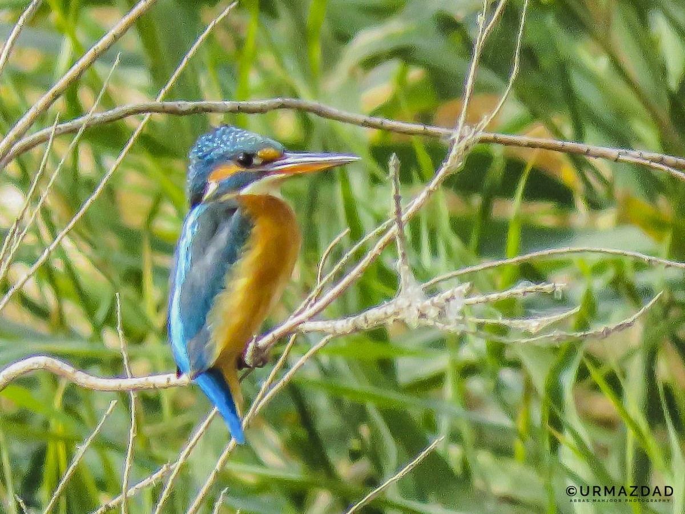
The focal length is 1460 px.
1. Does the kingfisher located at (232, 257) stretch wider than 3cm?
yes
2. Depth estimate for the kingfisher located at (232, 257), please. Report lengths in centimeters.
Along the camera's viewing axis, the kingfisher located at (232, 257) is 66cm out.
